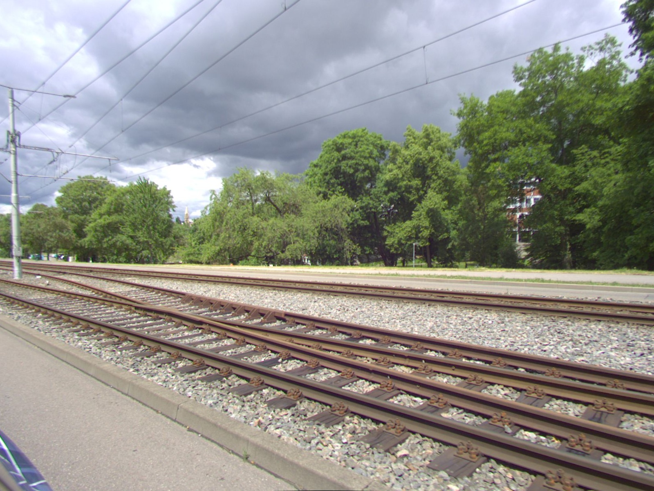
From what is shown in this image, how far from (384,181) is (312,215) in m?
9.74

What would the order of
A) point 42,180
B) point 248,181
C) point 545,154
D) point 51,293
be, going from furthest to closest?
point 248,181 → point 545,154 → point 42,180 → point 51,293

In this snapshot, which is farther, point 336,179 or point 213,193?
point 336,179

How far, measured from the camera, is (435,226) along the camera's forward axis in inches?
1687

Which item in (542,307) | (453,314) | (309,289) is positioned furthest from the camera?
(309,289)

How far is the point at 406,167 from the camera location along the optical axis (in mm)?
45457

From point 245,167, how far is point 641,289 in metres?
33.6

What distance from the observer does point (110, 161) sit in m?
27.3

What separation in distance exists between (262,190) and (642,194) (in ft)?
106

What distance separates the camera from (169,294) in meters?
13.2

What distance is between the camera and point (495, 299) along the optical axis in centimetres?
1032

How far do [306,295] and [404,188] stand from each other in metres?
35.3

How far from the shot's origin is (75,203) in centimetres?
7673

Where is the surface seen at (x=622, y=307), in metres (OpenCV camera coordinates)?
(6.17, 1.25, 8.51)

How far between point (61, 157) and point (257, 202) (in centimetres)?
2069

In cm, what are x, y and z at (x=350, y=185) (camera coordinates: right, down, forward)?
(279, -693, 4897)

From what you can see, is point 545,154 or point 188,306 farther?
point 545,154

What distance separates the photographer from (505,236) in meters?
41.3

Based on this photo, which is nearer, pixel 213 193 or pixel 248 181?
pixel 248 181

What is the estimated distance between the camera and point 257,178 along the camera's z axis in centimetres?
4413

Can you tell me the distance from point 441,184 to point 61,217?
70757mm

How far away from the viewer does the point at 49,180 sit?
24.9m

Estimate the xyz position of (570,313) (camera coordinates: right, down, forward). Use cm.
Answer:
(468, 127, 785)
